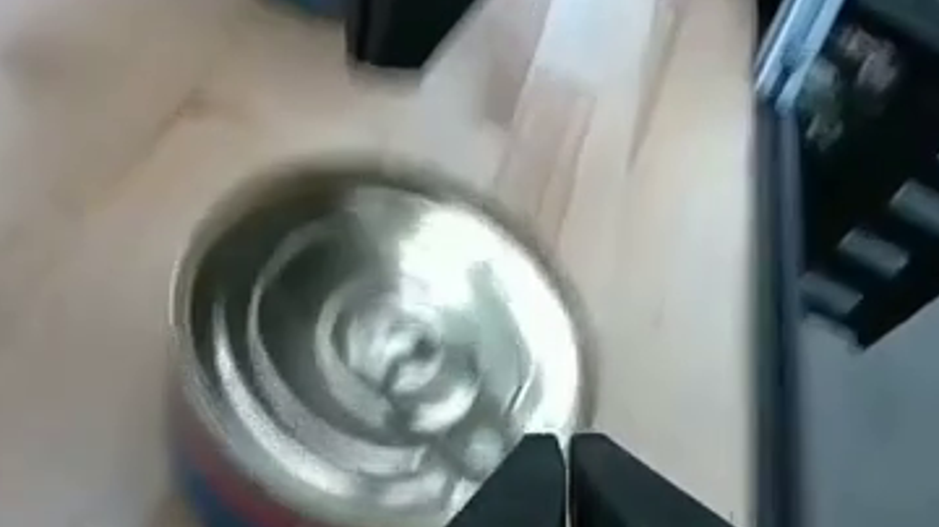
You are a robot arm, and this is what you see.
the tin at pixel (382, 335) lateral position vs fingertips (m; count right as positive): -0.03
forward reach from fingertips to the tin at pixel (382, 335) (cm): 5
